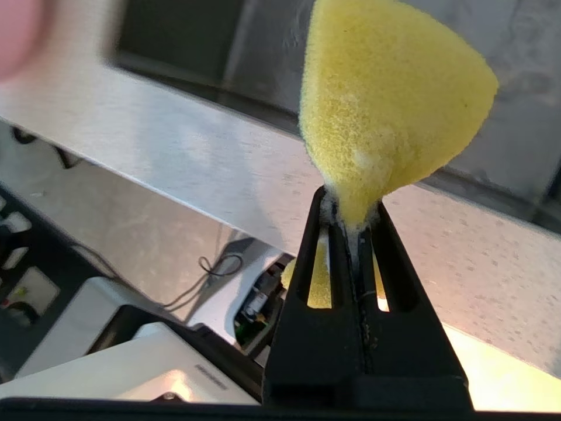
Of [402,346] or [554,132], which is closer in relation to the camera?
[402,346]

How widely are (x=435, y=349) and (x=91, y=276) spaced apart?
47.2 cm

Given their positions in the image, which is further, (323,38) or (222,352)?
(222,352)

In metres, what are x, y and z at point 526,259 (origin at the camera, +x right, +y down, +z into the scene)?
(0.189, 0.038, 0.274)

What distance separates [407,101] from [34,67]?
0.48 m

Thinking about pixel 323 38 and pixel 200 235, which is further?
pixel 200 235

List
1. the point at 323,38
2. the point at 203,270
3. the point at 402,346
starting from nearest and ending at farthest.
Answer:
1. the point at 402,346
2. the point at 323,38
3. the point at 203,270

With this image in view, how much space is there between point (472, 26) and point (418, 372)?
0.53 metres

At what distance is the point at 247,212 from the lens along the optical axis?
35.8 centimetres

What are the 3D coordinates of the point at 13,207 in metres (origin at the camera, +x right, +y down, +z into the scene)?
(-0.335, -0.003, 0.498)

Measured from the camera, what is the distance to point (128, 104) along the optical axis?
15.61 inches

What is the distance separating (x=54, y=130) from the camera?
43.9cm

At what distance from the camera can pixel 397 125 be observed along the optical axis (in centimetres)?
9.4

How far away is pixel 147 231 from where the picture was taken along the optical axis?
1.55m

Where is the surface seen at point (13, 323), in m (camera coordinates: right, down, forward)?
(-0.317, 0.134, 0.469)

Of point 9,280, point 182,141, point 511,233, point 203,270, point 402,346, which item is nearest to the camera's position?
point 402,346

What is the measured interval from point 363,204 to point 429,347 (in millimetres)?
38

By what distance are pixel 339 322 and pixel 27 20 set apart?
482 millimetres

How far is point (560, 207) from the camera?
15.71 inches

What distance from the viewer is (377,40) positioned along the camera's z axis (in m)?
0.09

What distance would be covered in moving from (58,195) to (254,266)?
1126 mm

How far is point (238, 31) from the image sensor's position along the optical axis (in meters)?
0.56

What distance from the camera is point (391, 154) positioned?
0.09 meters
